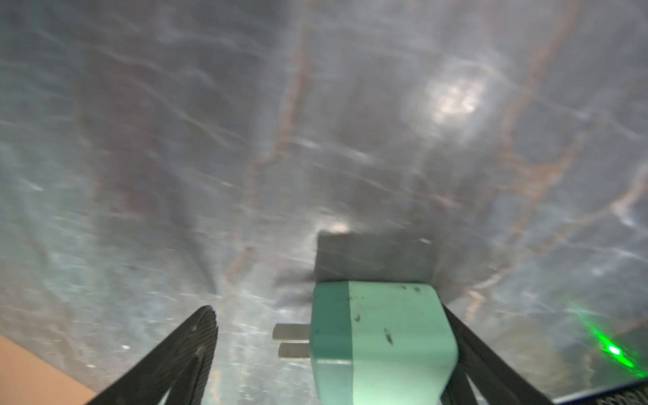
Q: Should the hand be moved left or right to match up with the green adapter at (385, 336)? Tell me briefly.
A: Looks like right.
